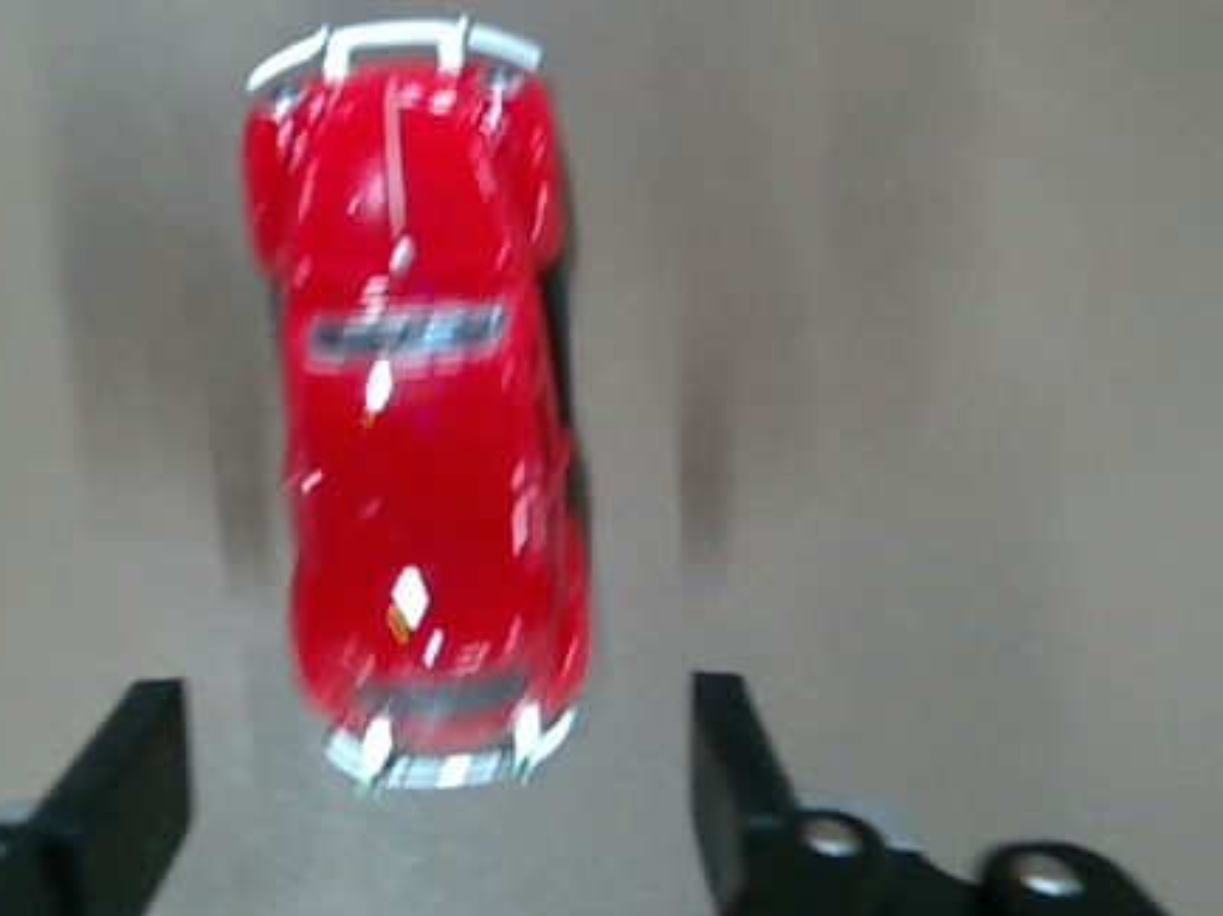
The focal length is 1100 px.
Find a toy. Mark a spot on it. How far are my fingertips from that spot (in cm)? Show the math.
Where the fingertips would meet: at (441, 718), depth ≈ 16.4 cm
Toy: at (404, 201), depth ≈ 15.4 cm
Ahead = object depth − fingertip depth = 15.4 − 16.4 = -1.0 cm
Right of the fingertips ≈ -0.5 cm
Down from the fingertips ≈ -7.7 cm
Distance = √(ahead² + right² + down²) = √((-1.0)² + (-0.5)² + (-7.7)²) = 7.8 cm
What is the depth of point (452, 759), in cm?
16.8
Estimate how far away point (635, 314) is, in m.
0.177
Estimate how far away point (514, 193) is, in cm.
16.0
